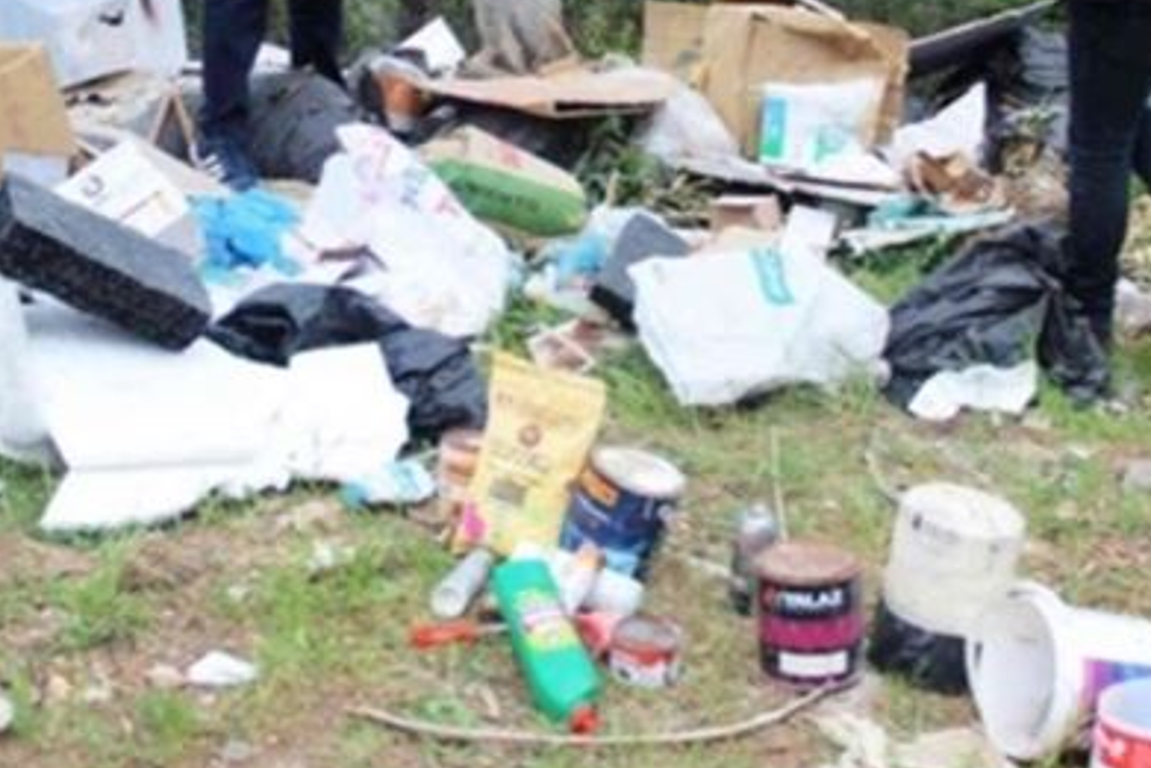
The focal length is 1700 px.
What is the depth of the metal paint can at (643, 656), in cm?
221.7
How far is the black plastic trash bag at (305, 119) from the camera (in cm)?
428.5
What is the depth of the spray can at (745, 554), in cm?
243.6
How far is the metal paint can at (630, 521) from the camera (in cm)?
241.4
